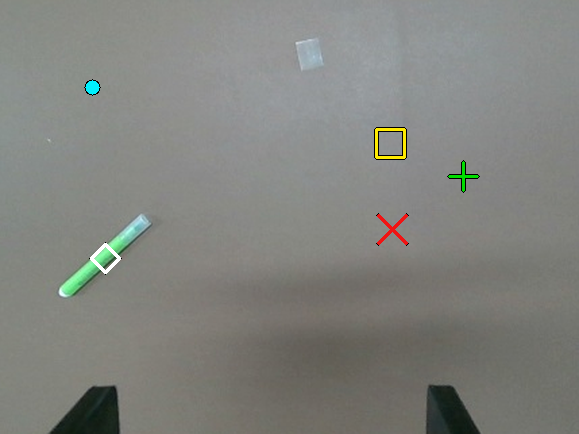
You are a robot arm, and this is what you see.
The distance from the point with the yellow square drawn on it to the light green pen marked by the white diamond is 34 cm.
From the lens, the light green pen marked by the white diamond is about 59 cm away.
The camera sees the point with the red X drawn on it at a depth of 55 cm.
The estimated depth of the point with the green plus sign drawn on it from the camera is 53 cm.
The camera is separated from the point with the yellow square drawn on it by 54 cm.
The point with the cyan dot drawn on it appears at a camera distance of 57 cm.
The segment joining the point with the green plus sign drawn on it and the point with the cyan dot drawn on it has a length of 41 cm.
